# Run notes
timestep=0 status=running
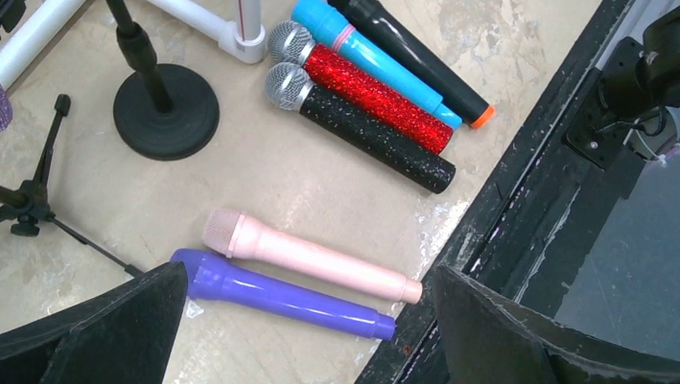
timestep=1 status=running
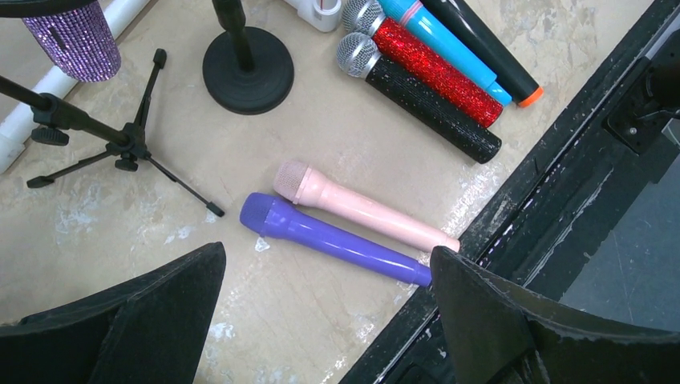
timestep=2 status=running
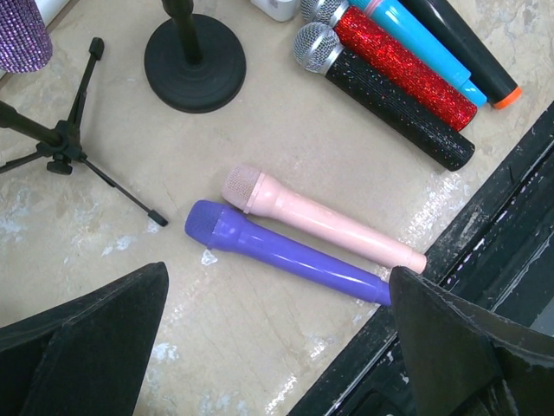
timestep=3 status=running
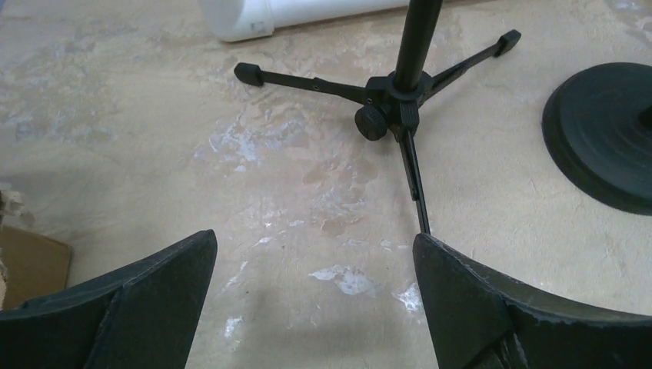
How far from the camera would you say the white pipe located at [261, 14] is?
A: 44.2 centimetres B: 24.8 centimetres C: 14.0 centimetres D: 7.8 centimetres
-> B
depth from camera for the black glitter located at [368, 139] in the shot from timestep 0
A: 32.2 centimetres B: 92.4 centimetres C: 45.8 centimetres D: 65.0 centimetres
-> C
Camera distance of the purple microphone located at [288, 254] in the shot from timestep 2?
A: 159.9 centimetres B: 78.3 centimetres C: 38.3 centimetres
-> C
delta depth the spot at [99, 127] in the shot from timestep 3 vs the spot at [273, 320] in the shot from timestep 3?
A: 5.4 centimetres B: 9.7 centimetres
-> A
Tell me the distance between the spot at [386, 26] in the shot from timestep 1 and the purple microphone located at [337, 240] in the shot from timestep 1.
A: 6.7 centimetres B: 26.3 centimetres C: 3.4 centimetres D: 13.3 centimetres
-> B
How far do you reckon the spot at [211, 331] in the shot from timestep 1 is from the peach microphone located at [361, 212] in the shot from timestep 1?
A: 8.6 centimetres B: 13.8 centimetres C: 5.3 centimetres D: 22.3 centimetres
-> D
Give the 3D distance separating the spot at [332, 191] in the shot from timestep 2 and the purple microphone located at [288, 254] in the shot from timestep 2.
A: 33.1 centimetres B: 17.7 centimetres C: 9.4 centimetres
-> C
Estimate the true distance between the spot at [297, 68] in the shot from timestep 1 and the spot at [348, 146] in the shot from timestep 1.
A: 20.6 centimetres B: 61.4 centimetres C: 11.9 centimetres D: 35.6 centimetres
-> C
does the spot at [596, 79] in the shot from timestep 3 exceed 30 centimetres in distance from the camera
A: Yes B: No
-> B
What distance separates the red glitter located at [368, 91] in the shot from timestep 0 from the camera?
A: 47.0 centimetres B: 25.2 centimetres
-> A
